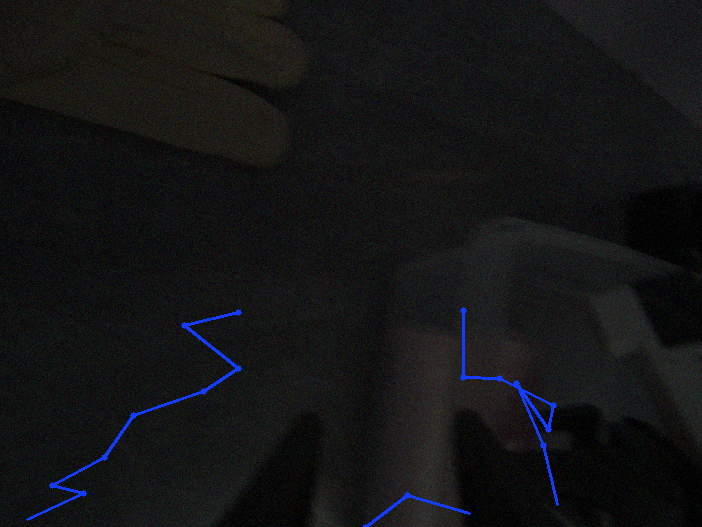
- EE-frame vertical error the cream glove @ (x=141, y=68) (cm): 10 up
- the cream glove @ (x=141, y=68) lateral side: left
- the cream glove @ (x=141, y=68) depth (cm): 13
